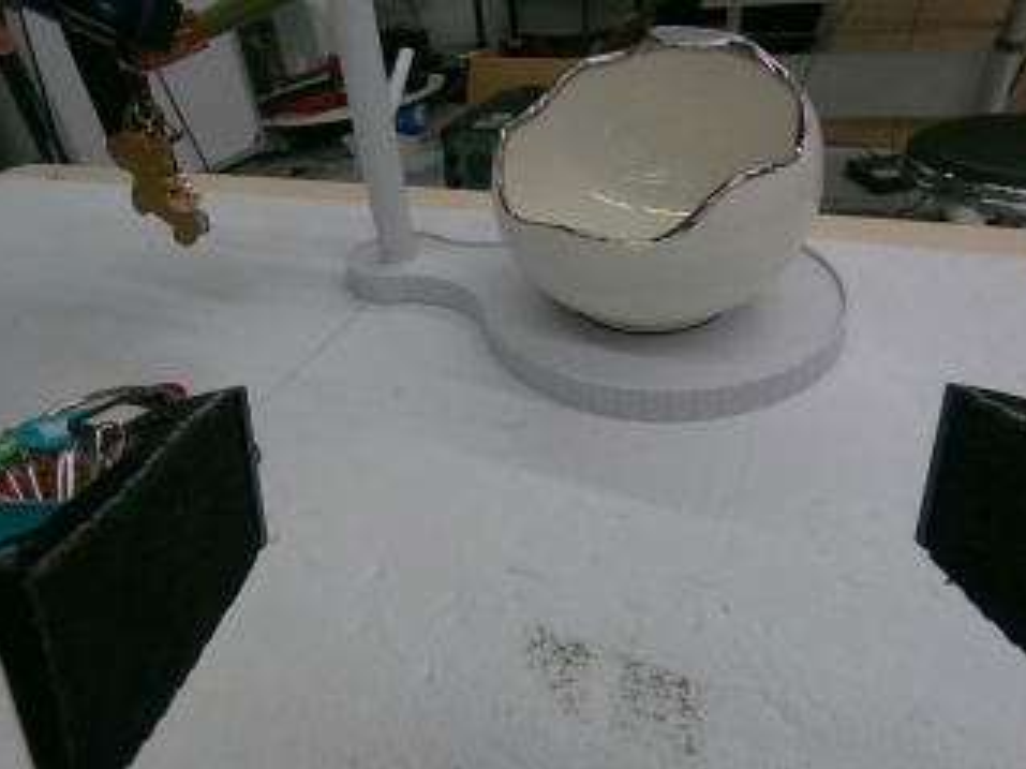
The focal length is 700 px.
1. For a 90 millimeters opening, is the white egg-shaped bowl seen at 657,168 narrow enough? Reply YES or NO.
NO
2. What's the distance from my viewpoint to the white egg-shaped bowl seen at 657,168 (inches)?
13.1
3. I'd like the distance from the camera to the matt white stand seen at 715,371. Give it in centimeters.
27.7
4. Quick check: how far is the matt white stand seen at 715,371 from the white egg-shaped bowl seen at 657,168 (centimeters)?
11.3
